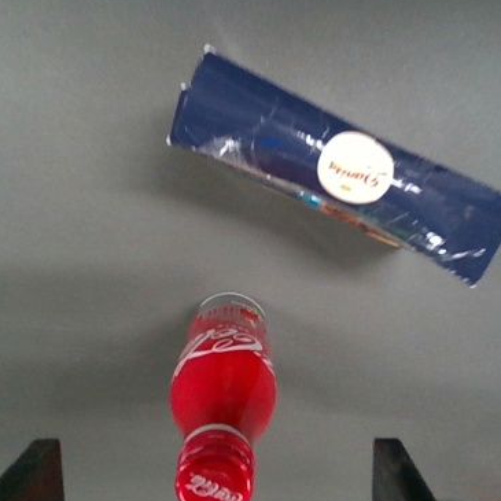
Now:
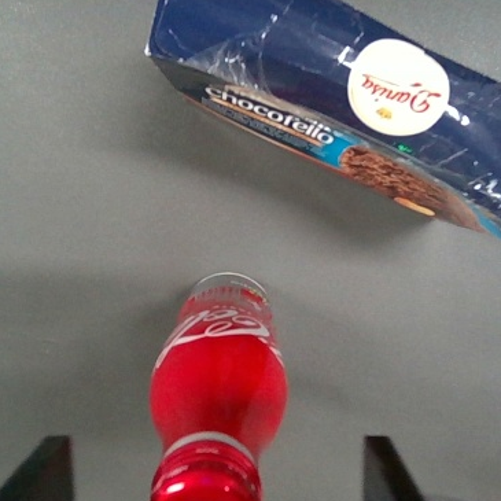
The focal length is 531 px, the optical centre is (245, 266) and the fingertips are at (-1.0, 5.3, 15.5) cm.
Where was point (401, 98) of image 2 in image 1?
[357, 176]
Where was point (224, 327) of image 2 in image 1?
[227, 344]
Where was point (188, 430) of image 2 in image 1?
[201, 422]
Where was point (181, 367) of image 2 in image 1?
[194, 375]
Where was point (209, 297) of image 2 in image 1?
[214, 316]
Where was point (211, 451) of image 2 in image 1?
[219, 437]
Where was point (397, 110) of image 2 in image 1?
[354, 185]
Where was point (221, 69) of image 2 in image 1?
[223, 156]
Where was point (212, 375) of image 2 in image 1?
[217, 381]
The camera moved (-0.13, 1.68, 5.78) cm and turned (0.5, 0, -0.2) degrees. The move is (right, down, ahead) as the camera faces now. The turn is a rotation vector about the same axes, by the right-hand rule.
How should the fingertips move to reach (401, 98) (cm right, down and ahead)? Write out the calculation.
In image 1: (357, 176)
Lens distortion: small
Without the rotation = (357, 176) rotated by (-0.5, 0, 0.2) degrees = (357, 181)
Shift in y = 181 - 98 = 83 px
Pixels from centre = 181 - 266 = -85 px
Depth = (focal length * move down - pixels from centre * move ahead) / shift = (531 * 1.68 - (-85) * 5.78) / 83 = (892.08 - (-491.3)) / 83 = 1383.38 / 83 = 16.7 cm
Right of the camera = (x - centre x) * depth / focal length = (401 - 245) * 16.7 / 531 = 4.9 cm
Down from the camera = (y - centre y) * depth / focal length = (98 - 266) * 16.7 / 531 = -5.3 cm
Offset = (right, down, depth) - fingertips = (4.9, -5.3, 16.7) - (-1.0, 5.3, 15.5) = (5.9, -10.6, 1.2) cm
Between the fingers? no
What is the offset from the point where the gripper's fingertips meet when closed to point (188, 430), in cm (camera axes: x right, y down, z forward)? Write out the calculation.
In image 1: (201, 422)
Lens distortion: small
Without the rotation = (201, 422) rotated by (-0.5, 0, 0.2) degrees = (200, 427)
Shift in x = 200 - 188 = 12 px
Pixels from centre = 200 - 245 = -45 px
Depth = (focal length * move right - pixels from centre * move ahead) / shift = (531 * (-0.13) - (-45) * 5.78) / 12 = (-69.03 - (-260.1)) / 12 = 191.07 / 12 = 15.9 cm
Right of the camera = (x - centre x) * depth / focal length = (188 - 245) * 15.9 / 531 = -1.7 cm
Down from the camera = (y - centre y) * depth / focal length = (430 - 266) * 15.9 / 531 = 4.9 cm
Offset = (right, down, depth) - fingertips = (-1.7, 4.9, 15.9) - (-1.0, 5.3, 15.5) = (-0.7, -0.4, 0.4) cm
Between the fingers? yes
